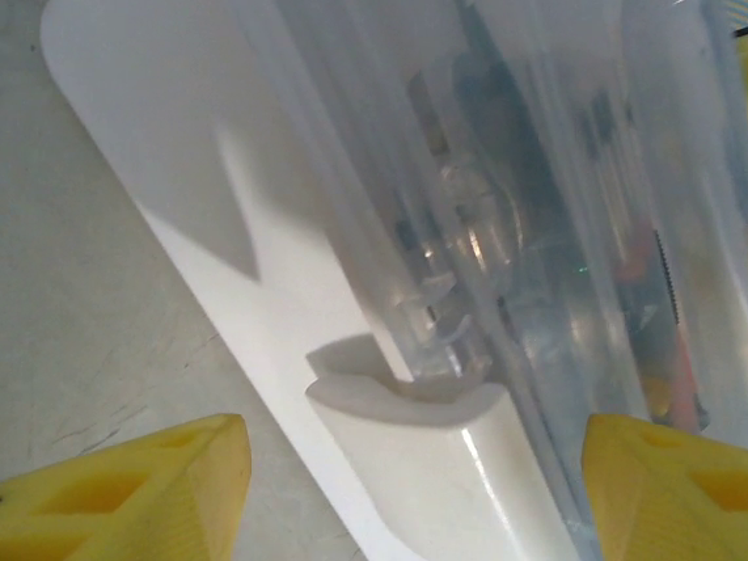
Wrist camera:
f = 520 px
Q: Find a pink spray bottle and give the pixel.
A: I don't see a pink spray bottle.
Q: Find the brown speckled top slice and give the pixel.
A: I don't see a brown speckled top slice.
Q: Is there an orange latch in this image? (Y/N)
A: N
Q: Point to the white latch, then give the depth in centimetres.
A: [432, 456], 9 cm
